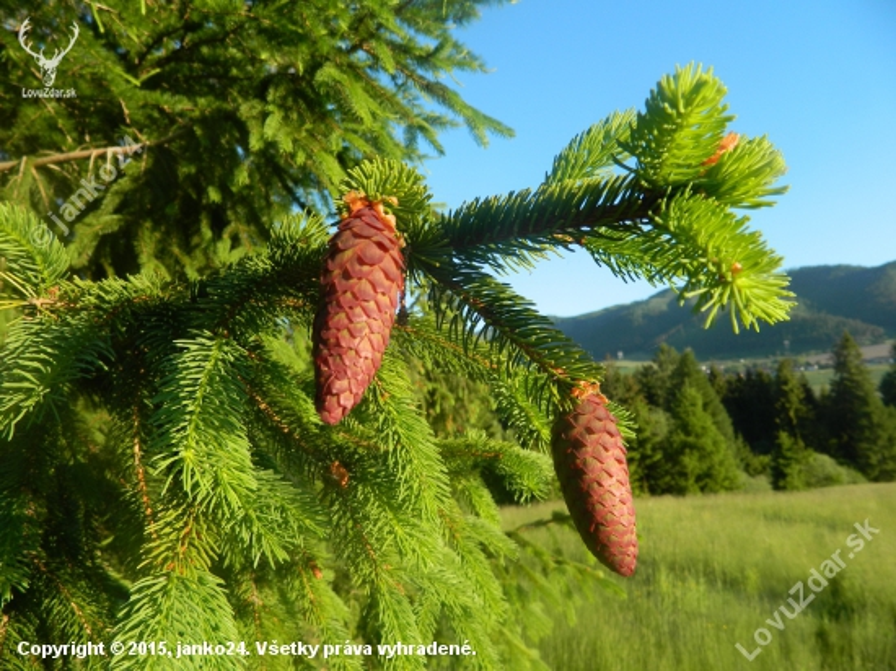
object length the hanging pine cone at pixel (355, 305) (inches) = 3.7
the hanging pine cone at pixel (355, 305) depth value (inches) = 10.3
